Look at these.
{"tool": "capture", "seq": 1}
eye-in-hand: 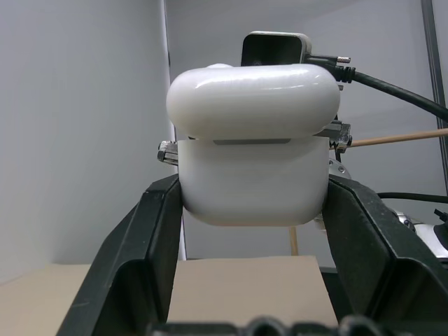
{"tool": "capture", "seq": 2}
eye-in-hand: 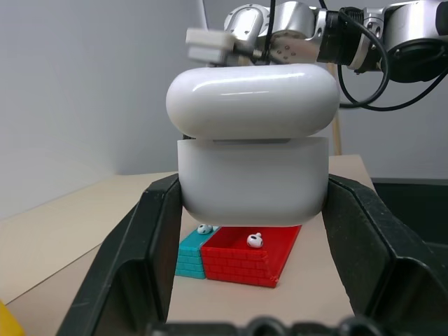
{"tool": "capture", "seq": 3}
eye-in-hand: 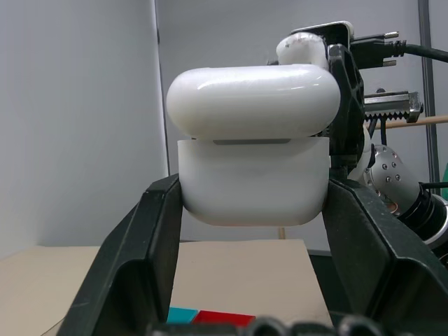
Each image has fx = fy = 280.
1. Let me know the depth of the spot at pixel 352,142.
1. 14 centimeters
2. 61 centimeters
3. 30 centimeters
1
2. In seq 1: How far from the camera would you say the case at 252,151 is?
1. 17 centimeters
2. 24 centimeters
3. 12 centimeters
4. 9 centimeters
4
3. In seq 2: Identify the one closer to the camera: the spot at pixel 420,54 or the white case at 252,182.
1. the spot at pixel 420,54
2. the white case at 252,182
2
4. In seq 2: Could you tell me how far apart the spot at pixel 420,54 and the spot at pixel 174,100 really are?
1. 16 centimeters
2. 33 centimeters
2
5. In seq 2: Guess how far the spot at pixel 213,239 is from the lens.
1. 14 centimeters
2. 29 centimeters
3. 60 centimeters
2
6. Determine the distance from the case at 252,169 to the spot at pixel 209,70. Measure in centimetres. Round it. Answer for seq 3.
3 centimeters.
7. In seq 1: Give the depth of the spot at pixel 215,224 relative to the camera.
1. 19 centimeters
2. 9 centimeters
2
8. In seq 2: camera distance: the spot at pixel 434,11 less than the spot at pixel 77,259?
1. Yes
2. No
1
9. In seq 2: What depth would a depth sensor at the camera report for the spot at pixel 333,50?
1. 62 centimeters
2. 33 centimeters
2
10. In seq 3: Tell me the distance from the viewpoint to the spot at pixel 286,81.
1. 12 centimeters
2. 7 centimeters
2
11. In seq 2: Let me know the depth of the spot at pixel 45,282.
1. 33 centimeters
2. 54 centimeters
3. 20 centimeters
1
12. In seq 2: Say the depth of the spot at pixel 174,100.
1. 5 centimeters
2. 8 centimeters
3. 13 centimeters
2
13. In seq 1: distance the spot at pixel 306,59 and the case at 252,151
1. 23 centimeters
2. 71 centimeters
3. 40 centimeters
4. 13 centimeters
4
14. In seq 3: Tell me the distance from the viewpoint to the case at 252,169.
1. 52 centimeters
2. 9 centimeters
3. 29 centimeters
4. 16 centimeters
2
